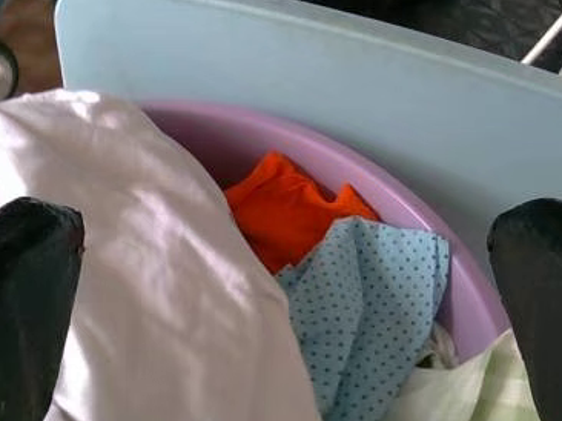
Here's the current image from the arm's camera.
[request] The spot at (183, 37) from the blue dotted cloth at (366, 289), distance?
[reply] 18.1 cm.
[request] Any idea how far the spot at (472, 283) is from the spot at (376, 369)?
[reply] 7.3 cm.
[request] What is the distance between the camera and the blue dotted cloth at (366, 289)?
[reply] 35.5 cm.
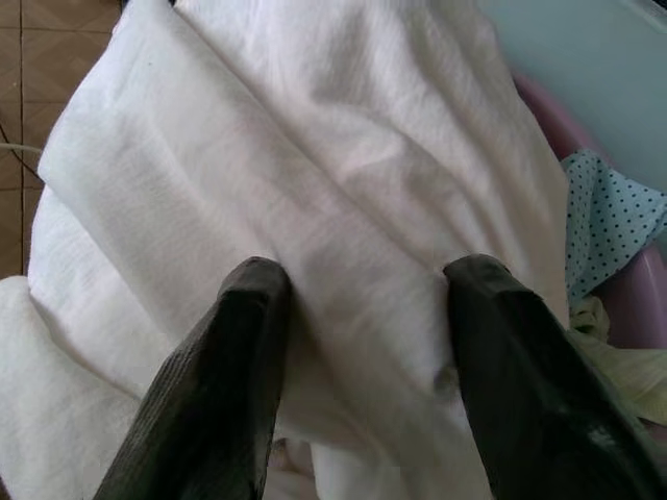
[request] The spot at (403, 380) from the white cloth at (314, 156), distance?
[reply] 6.0 cm.
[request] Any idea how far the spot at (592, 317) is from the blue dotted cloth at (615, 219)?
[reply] 6.8 cm.
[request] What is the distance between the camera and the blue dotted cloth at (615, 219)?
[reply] 27.6 cm.
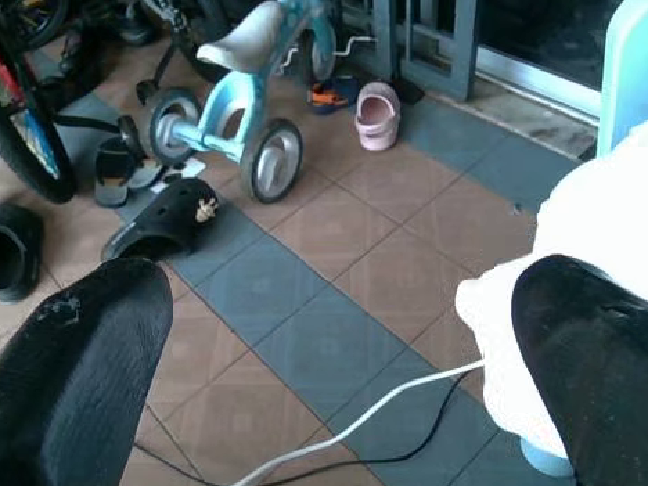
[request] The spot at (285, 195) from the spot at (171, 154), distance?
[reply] 27.3 cm.
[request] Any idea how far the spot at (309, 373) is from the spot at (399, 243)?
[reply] 29.4 cm.
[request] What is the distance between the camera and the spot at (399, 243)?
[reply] 103.0 cm.
